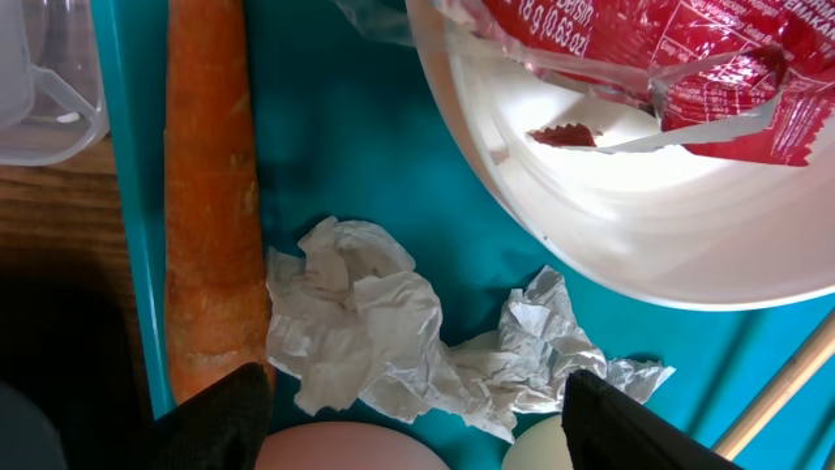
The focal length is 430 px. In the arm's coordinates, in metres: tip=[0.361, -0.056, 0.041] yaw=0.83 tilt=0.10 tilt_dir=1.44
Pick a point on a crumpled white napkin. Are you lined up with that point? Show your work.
Crumpled white napkin: at (392, 341)
Where the gripper would land: (407, 318)
Error right in the image ≈ -0.004 m
Error up in the image ≈ -0.005 m
Image right, in the arm's axes = (cos(yaw), sin(yaw)) = (cos(0.83), sin(0.83)) = (0.675, 0.738)
Image up, in the arm's axes = (-sin(yaw), cos(yaw)) = (-0.738, 0.675)
Move = error right * image right + error up * image up = -0.004 * (0.675, 0.738) + (-0.005) * (-0.738, 0.675) = (0.001, -0.006) m
Goal = tip + move = (0.361, -0.056) + (0.001, -0.006) = (0.362, -0.062) m
Distance to move = sqrt(0.001^2 + (-0.006)^2) = 0.006 m
Lined up (within 0.02 m)? 0.006 < 0.02, so yes
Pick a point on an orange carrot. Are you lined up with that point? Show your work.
Orange carrot: at (209, 196)
Where the gripper would land: (407, 318)
Error right in the image ≈ -0.046 m
Error up in the image ≈ 0.037 m
Image right, in the arm's axes = (cos(yaw), sin(yaw)) = (cos(0.83), sin(0.83)) = (0.675, 0.738)
Image up, in the arm's axes = (-sin(yaw), cos(yaw)) = (-0.738, 0.675)
Move = error right * image right + error up * image up = -0.046 * (0.675, 0.738) + 0.037 * (-0.738, 0.675) = (-0.058, -0.009) m
Goal = tip + move = (0.361, -0.056) + (-0.058, -0.009) = (0.303, -0.065) m
Distance to move = sqrt((-0.058)^2 + (-0.009)^2) = 0.059 m
Lined up (within 0.02 m)? 0.059 >= 0.02, so no
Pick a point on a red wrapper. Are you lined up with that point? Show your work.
Red wrapper: at (651, 52)
Where the gripper would land: (407, 318)
Error right in the image ≈ 0.049 m
Error up in the image ≈ 0.069 m
Image right, in the arm's axes = (cos(yaw), sin(yaw)) = (cos(0.83), sin(0.83)) = (0.675, 0.738)
Image up, in the arm's axes = (-sin(yaw), cos(yaw)) = (-0.738, 0.675)
Move = error right * image right + error up * image up = 0.049 * (0.675, 0.738) + 0.069 * (-0.738, 0.675) = (-0.018, 0.083) m
Goal = tip + move = (0.361, -0.056) + (-0.018, 0.083) = (0.343, 0.027) m
Distance to move = sqrt((-0.018)^2 + 0.083^2) = 0.085 m
Lined up (within 0.02 m)? 0.085 >= 0.02, so no
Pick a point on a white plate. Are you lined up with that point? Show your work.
White plate: at (626, 208)
Where the gripper would land: (407, 318)
Error right in the image ≈ 0.065 m
Error up in the image ≈ 0.028 m
Image right, in the arm's axes = (cos(yaw), sin(yaw)) = (cos(0.83), sin(0.83)) = (0.675, 0.738)
Image up, in the arm's axes = (-sin(yaw), cos(yaw)) = (-0.738, 0.675)
Move = error right * image right + error up * image up = 0.065 * (0.675, 0.738) + 0.028 * (-0.738, 0.675) = (0.023, 0.067) m
Goal = tip + move = (0.361, -0.056) + (0.023, 0.067) = (0.384, 0.011) m
Distance to move = sqrt(0.023^2 + 0.067^2) = 0.071 m
Lined up (within 0.02 m)? 0.071 >= 0.02, so no
